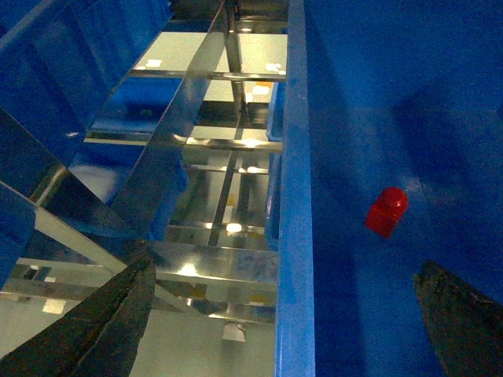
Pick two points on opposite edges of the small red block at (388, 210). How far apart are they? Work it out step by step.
Actual span: about 3.1 cm
Edges: (374, 202), (400, 218)
Apparent span = sqrt((400 - 374)^2 + (218 - 202)^2) = 31 px
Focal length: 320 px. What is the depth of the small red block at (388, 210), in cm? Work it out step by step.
Depth = focal length * actual span / apparent span = 320 * 3.1 / 31 = 32.0 cm
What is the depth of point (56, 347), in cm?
6.2
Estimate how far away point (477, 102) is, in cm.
48.1
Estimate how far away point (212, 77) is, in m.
0.701
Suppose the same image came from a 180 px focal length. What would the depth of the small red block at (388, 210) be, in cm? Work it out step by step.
Depth = focal length * actual span / apparent span = 180 * 3.1 / 31 = 18.0 cm
